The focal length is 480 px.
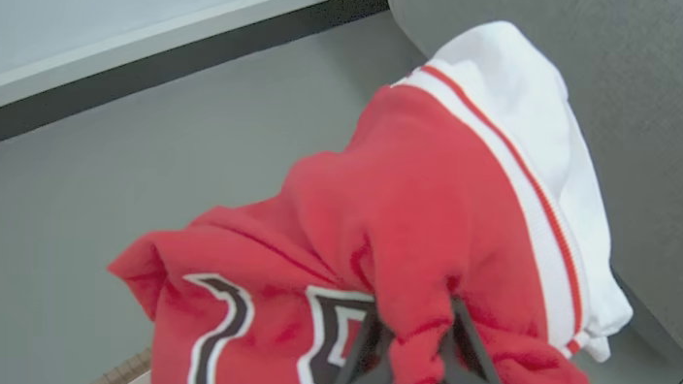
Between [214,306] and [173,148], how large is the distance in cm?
48.6

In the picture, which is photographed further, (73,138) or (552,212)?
(73,138)

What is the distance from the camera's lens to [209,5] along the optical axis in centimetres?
59.0

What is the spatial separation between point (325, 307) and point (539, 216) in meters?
0.06

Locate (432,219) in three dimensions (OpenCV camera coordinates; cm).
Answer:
(2.0, 0.6, 10.4)

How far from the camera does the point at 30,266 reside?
48.3 centimetres

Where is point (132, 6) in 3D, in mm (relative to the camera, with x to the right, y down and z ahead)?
(-211, -187, 546)

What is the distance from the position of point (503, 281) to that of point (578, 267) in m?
0.03

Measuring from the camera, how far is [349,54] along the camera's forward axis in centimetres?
67.5

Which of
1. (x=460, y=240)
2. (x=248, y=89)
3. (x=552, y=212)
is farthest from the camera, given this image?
(x=248, y=89)

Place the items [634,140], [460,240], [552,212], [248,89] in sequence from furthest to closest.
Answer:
1. [248,89]
2. [634,140]
3. [552,212]
4. [460,240]

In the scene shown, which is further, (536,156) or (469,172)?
(536,156)

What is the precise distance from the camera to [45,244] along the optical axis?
0.50m

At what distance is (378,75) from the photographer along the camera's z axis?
2.140ft

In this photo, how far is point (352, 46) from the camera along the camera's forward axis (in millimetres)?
684

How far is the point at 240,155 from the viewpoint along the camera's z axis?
571 mm

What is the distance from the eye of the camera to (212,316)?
11.5cm

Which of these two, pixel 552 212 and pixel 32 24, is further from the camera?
pixel 32 24

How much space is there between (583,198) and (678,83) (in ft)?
0.67

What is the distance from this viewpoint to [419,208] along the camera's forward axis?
10.6 centimetres

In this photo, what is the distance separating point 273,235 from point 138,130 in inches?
20.29

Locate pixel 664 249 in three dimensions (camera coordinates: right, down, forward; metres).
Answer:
(0.245, 0.041, 0.330)

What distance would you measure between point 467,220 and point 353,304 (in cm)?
3.2
